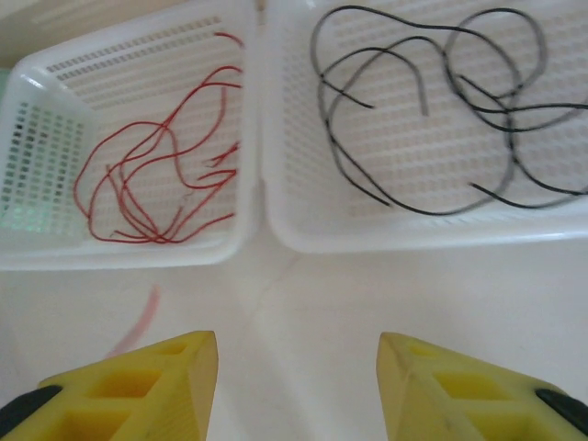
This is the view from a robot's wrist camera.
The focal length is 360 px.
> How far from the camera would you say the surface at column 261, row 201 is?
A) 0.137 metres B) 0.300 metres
B)
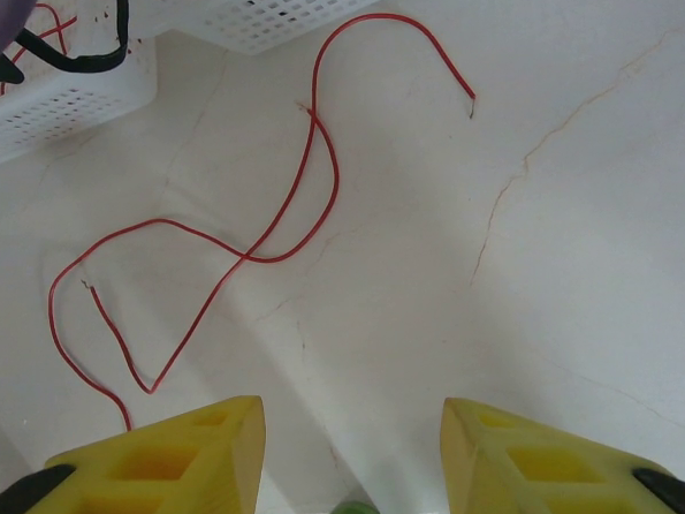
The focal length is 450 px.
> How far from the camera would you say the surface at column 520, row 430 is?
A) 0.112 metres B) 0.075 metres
B)
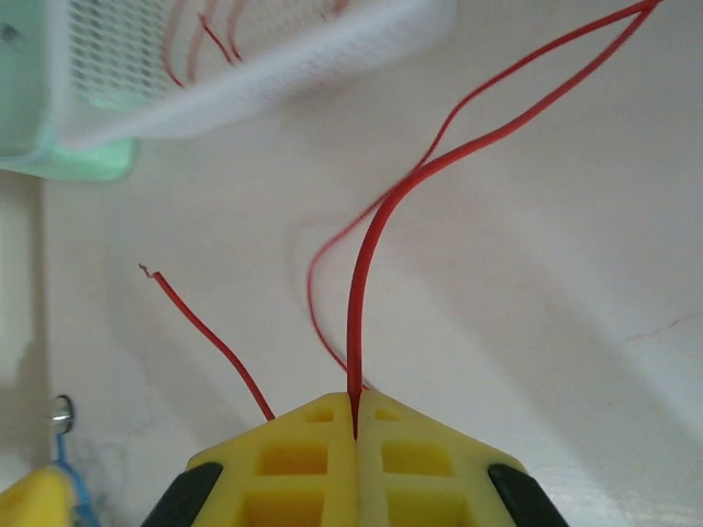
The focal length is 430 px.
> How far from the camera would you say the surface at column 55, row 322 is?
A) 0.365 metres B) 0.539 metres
B)
